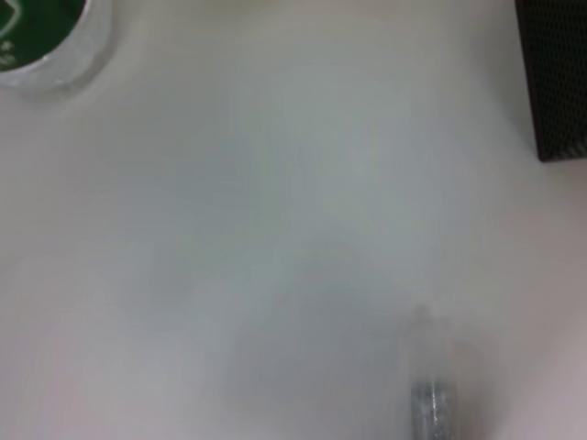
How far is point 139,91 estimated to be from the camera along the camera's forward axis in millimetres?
205

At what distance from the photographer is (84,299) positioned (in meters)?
0.198

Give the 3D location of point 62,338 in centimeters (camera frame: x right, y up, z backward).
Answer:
(-8.3, -4.1, -19.7)

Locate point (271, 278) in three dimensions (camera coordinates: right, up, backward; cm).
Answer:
(-1.0, -2.0, -19.4)

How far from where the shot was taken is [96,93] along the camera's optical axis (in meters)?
0.205

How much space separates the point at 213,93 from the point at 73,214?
0.067 m

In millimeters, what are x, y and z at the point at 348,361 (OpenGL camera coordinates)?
(16, -48, -189)

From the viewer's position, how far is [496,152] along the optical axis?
7.63 inches

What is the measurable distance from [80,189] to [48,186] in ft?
0.039

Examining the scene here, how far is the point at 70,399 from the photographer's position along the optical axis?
0.194 metres

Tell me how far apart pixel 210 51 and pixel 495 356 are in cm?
14.6

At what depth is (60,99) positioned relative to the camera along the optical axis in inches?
8.10

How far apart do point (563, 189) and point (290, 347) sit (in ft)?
0.354

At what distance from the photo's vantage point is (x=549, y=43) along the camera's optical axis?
17.8 cm

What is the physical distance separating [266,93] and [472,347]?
11.4cm

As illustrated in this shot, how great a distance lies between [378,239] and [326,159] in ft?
0.111

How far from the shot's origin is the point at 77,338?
7.73 inches

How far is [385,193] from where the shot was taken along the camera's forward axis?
19.5 centimetres
